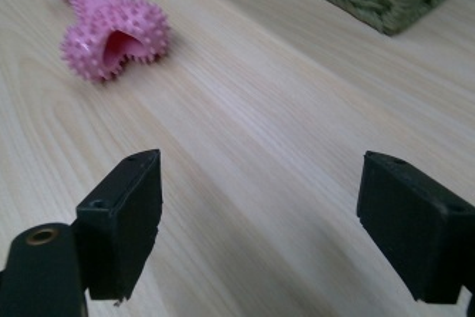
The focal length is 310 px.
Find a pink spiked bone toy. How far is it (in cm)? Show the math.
Pixel: (118, 31)
Edges: (67, 29), (156, 5)
Size in pixels = sqrt((156 - 67)^2 + (29 - 5)^2) = 92 px
True size: about 4.8 cm
Depth = focal length * true size / size in pixels = 310 * 4.8 / 92 = 16.2 cm
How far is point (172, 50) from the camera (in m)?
0.18
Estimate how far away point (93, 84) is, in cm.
17.6
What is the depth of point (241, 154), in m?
0.14
